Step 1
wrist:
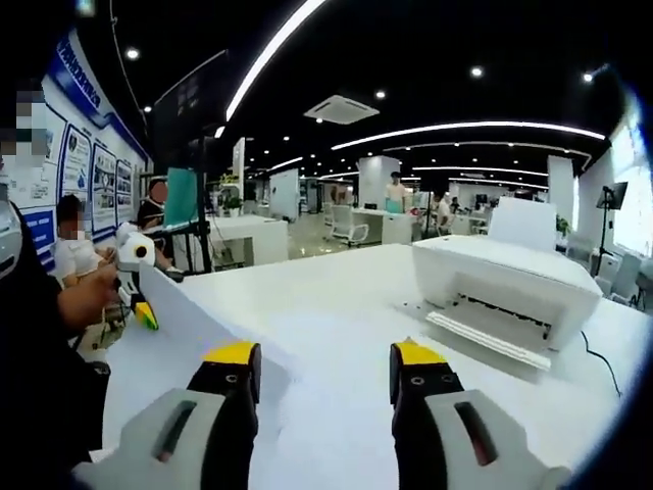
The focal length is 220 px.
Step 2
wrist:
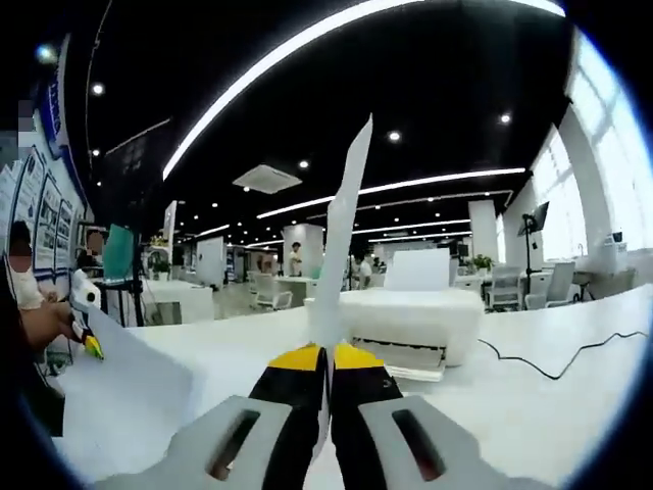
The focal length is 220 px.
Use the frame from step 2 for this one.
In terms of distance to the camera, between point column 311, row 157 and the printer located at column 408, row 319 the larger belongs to point column 311, row 157.
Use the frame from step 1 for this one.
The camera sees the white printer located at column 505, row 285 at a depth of twenty-eight centimetres.
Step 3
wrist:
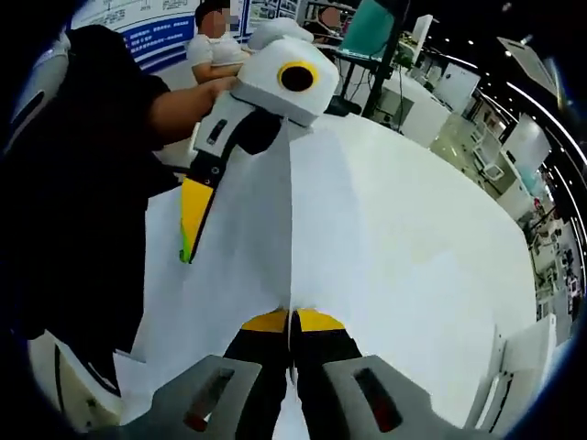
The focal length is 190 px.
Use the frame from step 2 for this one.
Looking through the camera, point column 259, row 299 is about three hundred sixty centimetres away.
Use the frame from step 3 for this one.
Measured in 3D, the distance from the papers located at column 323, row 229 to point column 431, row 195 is twenty-six centimetres.
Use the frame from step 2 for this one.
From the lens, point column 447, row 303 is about thirty-six centimetres away.
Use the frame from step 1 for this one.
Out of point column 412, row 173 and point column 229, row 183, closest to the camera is point column 229, row 183.
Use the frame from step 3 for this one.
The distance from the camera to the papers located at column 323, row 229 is twenty-three centimetres.
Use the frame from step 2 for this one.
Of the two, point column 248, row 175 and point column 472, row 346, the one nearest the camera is point column 472, row 346.
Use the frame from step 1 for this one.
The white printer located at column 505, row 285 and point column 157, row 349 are sixty-two centimetres apart.
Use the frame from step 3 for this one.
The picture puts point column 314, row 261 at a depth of twenty-one centimetres.
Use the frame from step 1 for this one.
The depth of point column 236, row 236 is two hundred centimetres.
